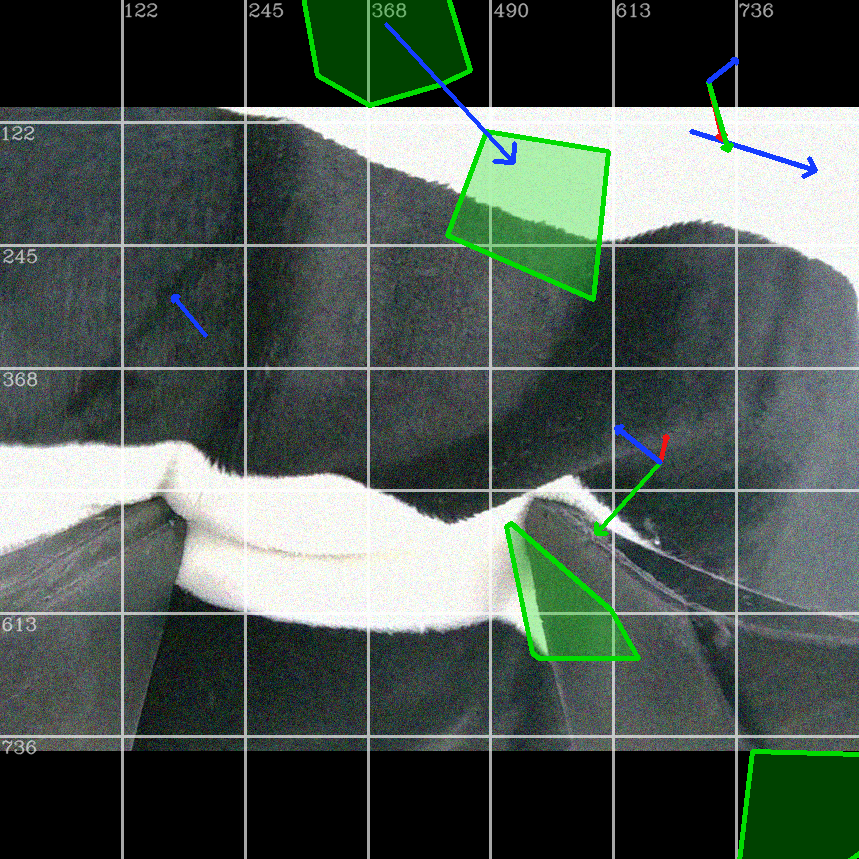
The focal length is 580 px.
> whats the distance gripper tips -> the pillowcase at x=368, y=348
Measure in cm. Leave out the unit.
4.2
